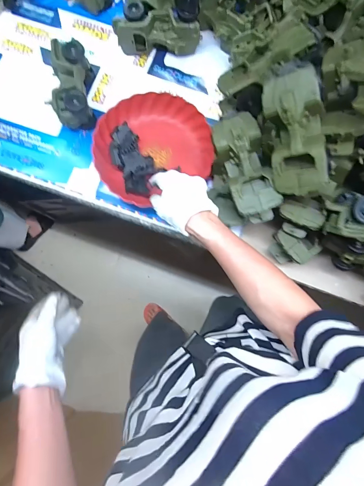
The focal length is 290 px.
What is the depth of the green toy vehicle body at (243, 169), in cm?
50.3
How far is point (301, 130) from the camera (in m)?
0.403
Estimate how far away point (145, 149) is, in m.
0.581
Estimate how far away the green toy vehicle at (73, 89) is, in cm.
60.8
